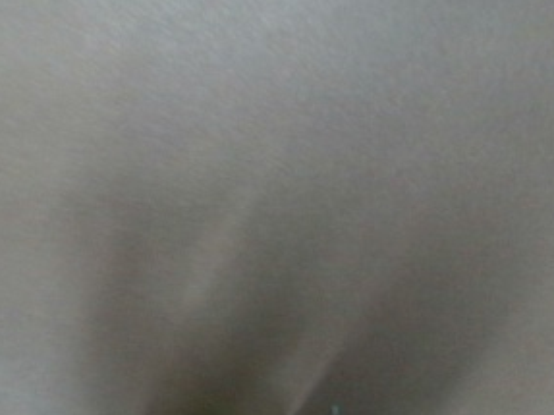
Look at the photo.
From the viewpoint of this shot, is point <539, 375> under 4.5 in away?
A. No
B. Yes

A.

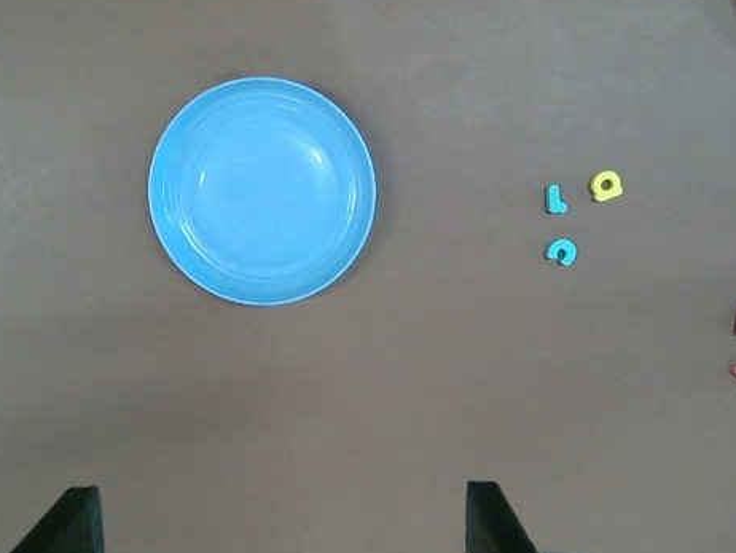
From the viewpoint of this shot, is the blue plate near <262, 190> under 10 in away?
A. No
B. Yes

A.

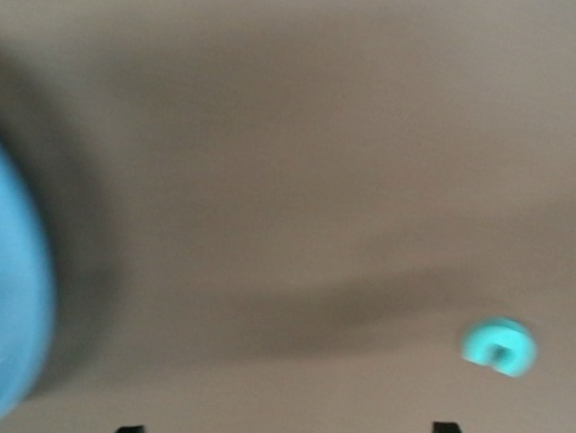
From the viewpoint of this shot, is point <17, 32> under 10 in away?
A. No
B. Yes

B.

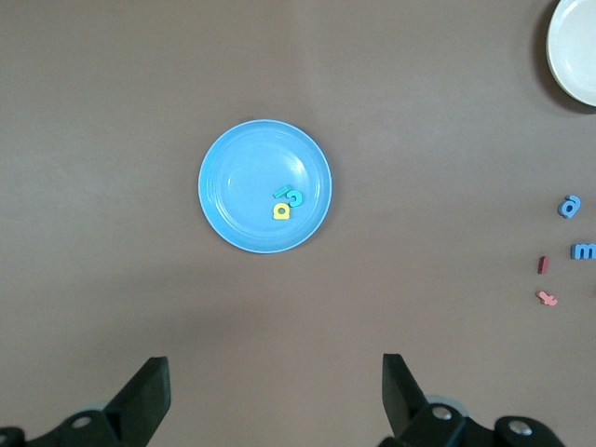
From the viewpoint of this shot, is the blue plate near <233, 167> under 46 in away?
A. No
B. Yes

B.

